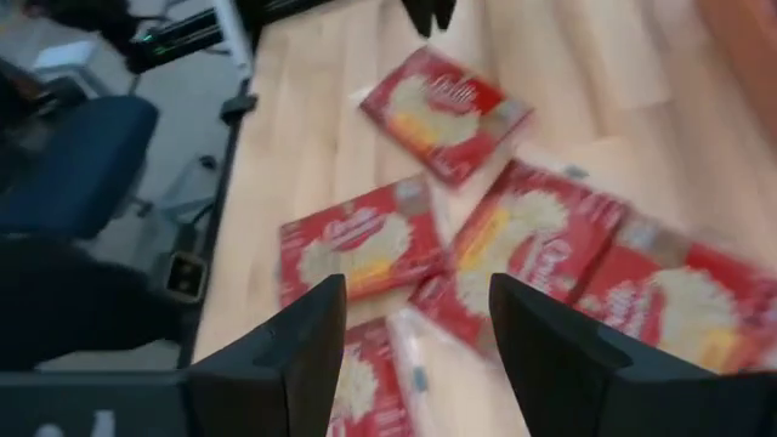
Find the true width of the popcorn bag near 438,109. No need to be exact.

10cm

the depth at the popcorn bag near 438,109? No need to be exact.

40cm

